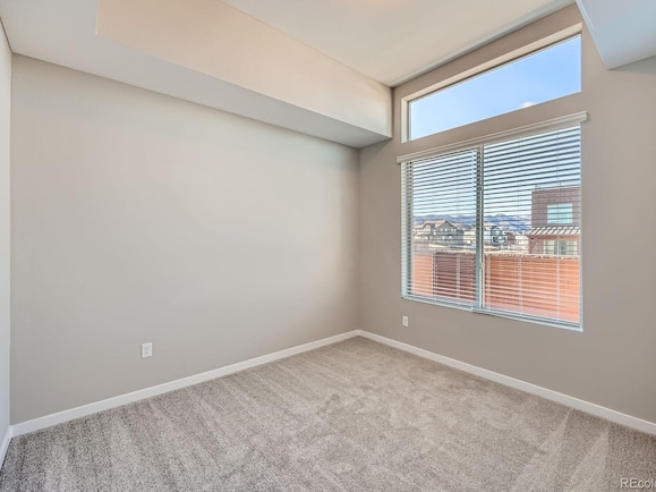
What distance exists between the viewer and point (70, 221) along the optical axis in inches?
93.1

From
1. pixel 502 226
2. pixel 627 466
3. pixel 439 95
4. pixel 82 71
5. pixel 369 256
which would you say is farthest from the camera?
pixel 369 256

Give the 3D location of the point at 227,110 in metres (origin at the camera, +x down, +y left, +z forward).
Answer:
(-1.29, 0.96, 3.06)

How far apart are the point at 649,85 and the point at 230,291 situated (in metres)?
3.66

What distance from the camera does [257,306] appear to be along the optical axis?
3389 millimetres

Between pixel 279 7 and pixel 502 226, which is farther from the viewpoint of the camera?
pixel 502 226

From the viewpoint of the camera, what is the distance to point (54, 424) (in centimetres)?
229

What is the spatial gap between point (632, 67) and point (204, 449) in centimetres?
386

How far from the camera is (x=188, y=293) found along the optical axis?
292 cm

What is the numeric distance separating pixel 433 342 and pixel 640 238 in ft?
6.48

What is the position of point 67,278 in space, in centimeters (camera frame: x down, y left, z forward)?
(24, 190, 236)

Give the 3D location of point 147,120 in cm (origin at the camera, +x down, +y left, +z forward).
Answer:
(-104, 149, 267)

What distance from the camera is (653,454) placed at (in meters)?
1.96

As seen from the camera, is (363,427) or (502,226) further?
(502,226)

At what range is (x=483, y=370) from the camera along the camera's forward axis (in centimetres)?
306

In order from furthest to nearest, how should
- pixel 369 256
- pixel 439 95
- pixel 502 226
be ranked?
pixel 369 256 → pixel 439 95 → pixel 502 226

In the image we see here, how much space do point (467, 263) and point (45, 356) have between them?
3607 mm

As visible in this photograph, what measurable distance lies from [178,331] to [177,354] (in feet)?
0.66

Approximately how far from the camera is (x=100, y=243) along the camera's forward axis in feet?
8.14

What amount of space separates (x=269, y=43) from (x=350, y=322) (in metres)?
3.27

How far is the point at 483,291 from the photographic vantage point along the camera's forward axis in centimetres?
312

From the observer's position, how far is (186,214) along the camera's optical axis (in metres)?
2.90

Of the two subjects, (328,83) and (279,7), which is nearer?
(279,7)
